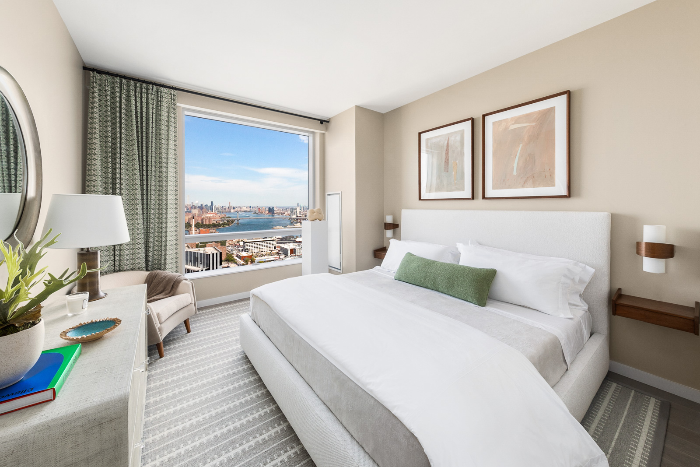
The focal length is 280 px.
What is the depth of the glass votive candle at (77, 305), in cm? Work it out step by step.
Edges: (77, 292), (77, 314)
True span ≈ 11.8 cm
Apparent span = 314 - 292 = 22 px
Distance from the camera = focal length * true span / apparent span = 280 * 11.8 / 22 = 150.2 cm
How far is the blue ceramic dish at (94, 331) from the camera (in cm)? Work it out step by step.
Edges: (59, 336), (121, 321)
True span ≈ 28.4 cm
Apparent span = sqrt((121 - 59)^2 + (336 - 321)^2) = 64 px
Distance from the camera = focal length * true span / apparent span = 280 * 28.4 / 64 = 124.2 cm
